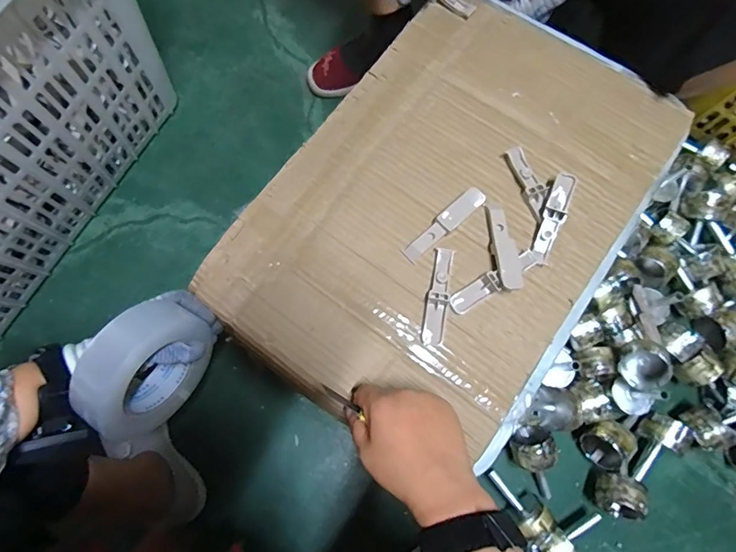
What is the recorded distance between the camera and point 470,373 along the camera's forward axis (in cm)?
42.9

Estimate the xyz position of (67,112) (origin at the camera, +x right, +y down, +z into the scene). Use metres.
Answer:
(-0.440, -0.239, 0.585)

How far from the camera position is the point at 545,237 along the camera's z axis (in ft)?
1.500

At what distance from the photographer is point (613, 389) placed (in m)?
0.714

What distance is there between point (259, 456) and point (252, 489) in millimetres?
48

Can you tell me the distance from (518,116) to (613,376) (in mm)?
447

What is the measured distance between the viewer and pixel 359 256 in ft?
1.455

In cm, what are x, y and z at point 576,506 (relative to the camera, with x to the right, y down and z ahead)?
(31.9, 35.6, 68.9)

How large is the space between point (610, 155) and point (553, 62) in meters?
0.132

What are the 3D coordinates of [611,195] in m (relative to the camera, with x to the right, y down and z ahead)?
(0.260, -0.087, 0.485)

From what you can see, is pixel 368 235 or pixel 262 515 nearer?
pixel 368 235

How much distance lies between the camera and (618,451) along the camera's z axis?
25.64 inches

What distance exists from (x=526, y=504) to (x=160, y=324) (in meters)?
0.606

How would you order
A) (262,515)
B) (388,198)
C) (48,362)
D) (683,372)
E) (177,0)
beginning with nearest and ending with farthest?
(48,362) → (388,198) → (262,515) → (683,372) → (177,0)

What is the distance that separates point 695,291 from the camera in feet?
2.402

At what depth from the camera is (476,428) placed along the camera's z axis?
1.344ft

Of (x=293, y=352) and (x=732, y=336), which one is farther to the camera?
(x=732, y=336)

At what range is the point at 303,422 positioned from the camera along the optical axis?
67.6 centimetres

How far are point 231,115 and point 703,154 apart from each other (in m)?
0.848

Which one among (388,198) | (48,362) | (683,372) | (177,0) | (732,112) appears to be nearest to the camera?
(48,362)

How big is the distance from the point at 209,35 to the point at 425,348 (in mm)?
831

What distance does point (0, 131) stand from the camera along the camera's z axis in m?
0.493
